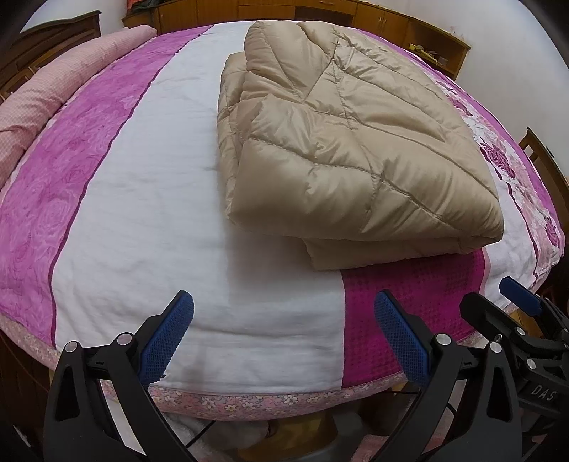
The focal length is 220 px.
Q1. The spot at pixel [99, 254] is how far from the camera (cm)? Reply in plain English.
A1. It's about 15.8 cm away.

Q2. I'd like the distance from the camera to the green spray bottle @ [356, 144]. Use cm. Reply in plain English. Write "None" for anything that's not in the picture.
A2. None

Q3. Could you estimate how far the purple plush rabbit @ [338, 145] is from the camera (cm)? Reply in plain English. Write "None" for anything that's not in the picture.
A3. None

